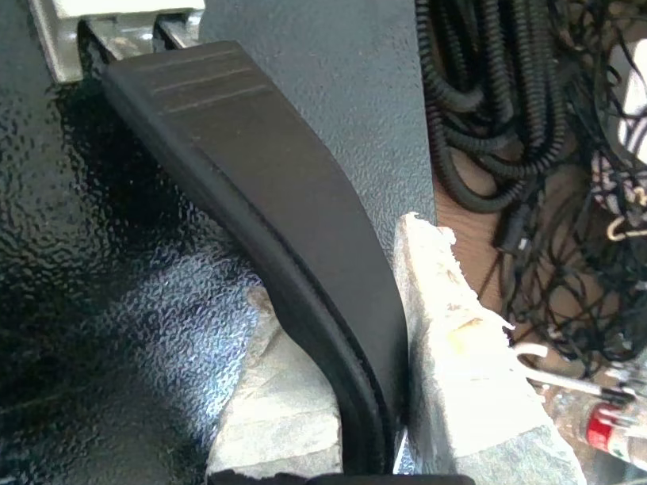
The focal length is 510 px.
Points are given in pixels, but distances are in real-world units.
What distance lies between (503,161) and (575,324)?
0.983ft

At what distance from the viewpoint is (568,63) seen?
61.1 cm

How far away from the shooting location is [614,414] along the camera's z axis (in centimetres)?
58.3

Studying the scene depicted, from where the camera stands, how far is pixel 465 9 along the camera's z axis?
19.63 inches

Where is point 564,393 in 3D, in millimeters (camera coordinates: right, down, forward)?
(331, 207, 682)

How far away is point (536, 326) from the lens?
67.6 centimetres

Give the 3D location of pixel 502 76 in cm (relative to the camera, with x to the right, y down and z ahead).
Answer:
(17.8, -16.5, 50.5)

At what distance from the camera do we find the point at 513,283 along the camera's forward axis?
0.646 metres

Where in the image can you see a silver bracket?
[112,5]

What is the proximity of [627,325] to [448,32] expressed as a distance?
0.536 meters

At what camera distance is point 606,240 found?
0.713 meters

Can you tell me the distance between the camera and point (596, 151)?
0.643 metres

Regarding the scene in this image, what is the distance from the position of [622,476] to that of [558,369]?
0.970 feet

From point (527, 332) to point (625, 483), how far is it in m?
0.381

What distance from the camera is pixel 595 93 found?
614 mm
